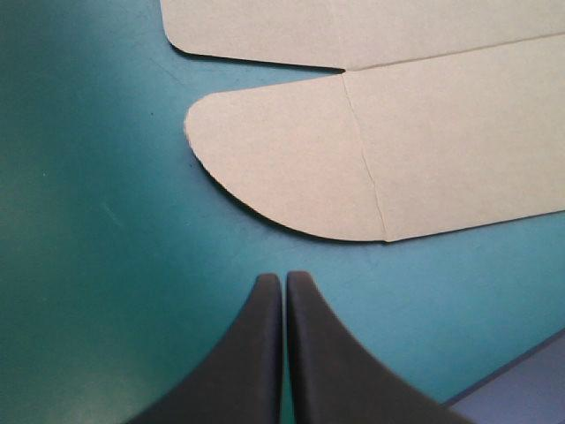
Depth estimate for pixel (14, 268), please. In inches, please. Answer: 9 inches, roughly.
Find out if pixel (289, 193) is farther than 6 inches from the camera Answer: Yes.
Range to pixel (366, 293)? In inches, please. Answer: 8 inches or so.
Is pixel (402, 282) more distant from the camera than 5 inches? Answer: Yes.
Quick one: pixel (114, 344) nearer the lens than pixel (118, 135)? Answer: Yes.
